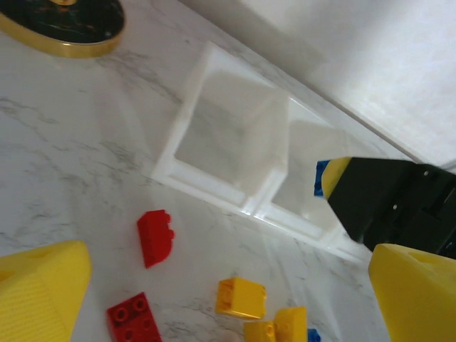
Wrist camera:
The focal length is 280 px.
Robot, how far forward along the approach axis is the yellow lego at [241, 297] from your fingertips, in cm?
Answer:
About 10.5 centimeters along the axis.
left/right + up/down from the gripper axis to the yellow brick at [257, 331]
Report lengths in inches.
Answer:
Move the gripper 1.1 inches right and 7.8 inches down.
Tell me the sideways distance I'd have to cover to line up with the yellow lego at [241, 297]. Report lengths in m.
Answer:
My estimate is 0.011 meters right.
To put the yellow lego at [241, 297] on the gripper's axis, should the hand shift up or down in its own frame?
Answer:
In gripper coordinates, the vertical direction toward the yellow lego at [241, 297] is down.
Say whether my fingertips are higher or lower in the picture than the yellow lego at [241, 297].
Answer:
The fingertips are higher in the picture.
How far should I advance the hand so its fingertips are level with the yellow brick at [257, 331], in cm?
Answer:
8.9 centimeters or so.
